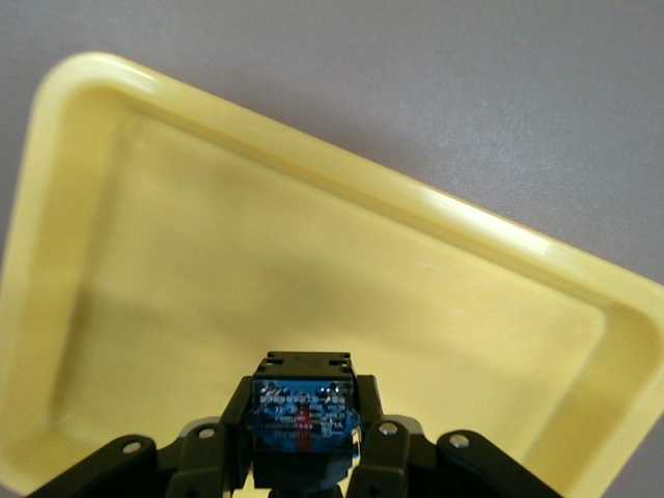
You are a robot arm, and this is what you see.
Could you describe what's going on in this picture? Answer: A black gripper with a blue-labelled part at its centre reaches in from the bottom edge, over a shallow yellow tray with rounded corners. The tray sits at an angle on a plain grey surface, and nothing appears to be lying in the visible part of it.
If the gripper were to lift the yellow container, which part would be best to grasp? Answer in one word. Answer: Rim
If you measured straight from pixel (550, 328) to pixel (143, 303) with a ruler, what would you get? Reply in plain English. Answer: Approximately 23.0 centimetres.
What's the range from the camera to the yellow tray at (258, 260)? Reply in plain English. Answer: 22.3 centimetres, roughly.
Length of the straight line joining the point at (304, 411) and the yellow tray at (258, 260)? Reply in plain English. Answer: Straight line: 11.0 centimetres.
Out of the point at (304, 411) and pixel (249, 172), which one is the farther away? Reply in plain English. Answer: Pixel (249, 172) lies farther out.
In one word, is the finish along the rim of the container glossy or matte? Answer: Glossy
